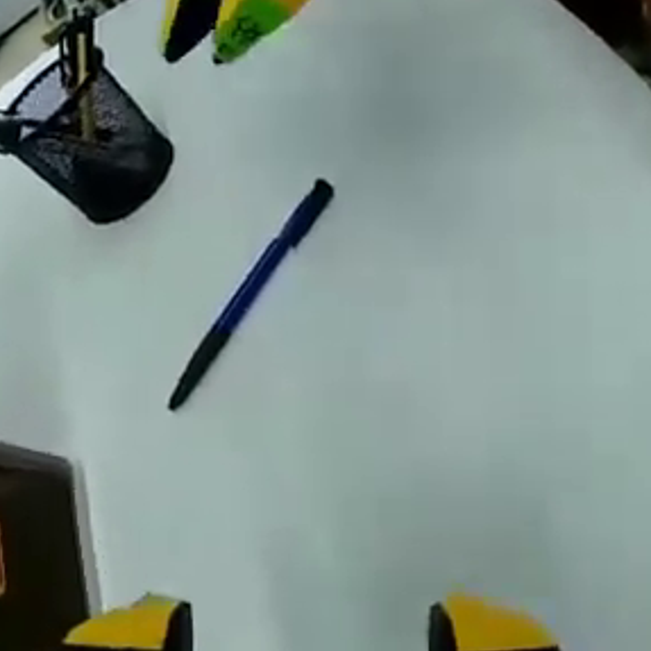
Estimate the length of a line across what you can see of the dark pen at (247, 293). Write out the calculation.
True size ≈ 15.3 cm
Endpoints: (168, 403), (328, 183)
Apparent size = √((328 − 168)² + (403 − 183)²) = 272 px
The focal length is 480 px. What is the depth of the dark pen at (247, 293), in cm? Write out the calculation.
Distance from the camera = focal length × true size ÷ apparent size = 480 × 15.3 ÷ 272 = 27.0 cm
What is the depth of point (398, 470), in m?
0.210
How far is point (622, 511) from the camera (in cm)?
17.2
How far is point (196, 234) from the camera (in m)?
0.286
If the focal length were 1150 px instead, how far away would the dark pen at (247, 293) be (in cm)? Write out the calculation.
Distance from the camera = focal length × true size ÷ apparent size = 1150 × 15.3 ÷ 272 = 64.7 cm
